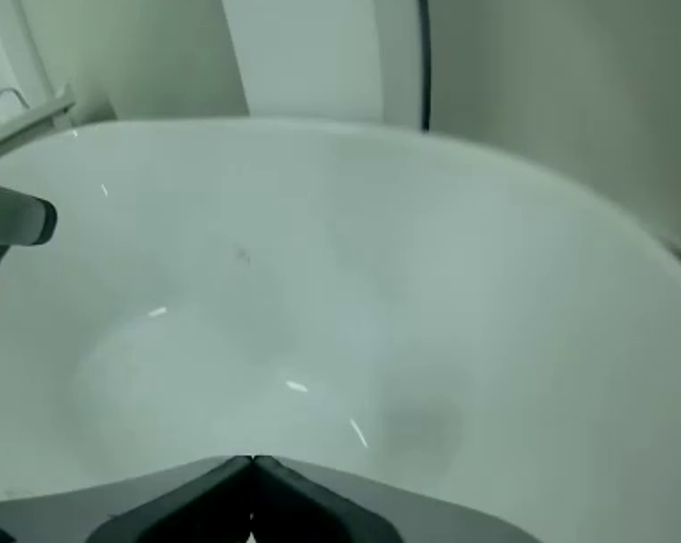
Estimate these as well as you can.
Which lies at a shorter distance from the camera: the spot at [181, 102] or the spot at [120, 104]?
spot at [181, 102]
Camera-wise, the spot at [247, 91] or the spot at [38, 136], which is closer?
spot at [247, 91]
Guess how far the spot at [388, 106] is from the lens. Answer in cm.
33.6
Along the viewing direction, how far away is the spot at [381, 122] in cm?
33.4
